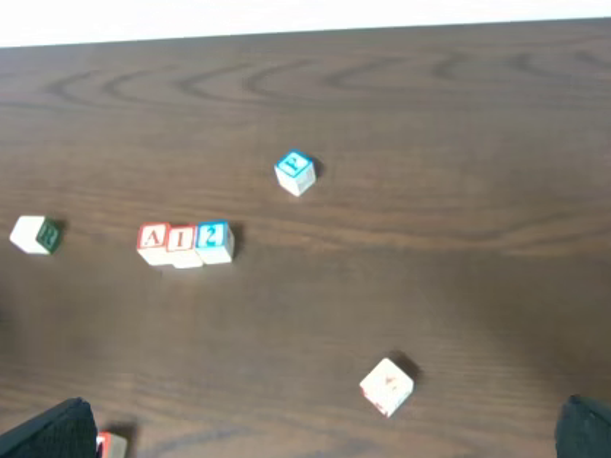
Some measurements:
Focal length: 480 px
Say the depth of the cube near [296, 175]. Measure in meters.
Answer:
About 0.49 m
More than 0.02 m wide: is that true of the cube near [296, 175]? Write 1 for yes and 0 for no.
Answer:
1
